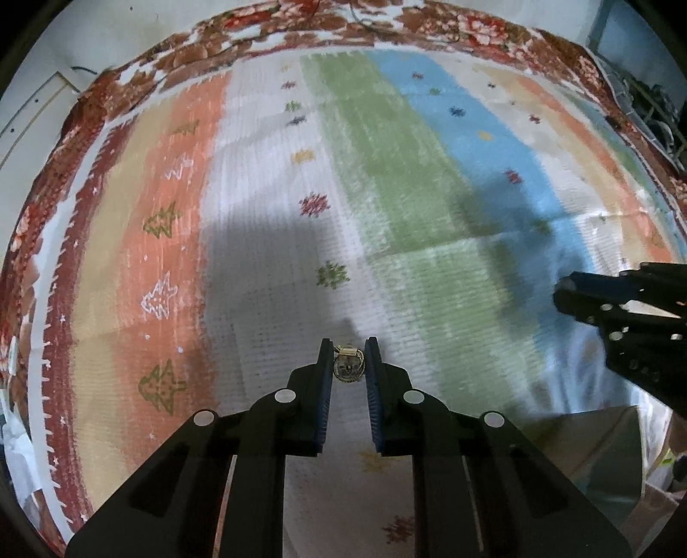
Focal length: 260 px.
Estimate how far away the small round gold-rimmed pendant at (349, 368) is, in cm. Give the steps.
Actual span ≈ 1.8 cm
Edges: (349, 345), (349, 382)
Span in the image = 382 - 345 = 37 px
Distance from the camera = focal length * actual span / span in the image = 260 * 1.8 / 37 = 12.6 cm
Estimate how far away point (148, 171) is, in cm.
21.5
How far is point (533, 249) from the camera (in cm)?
18.0
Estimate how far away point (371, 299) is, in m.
0.164
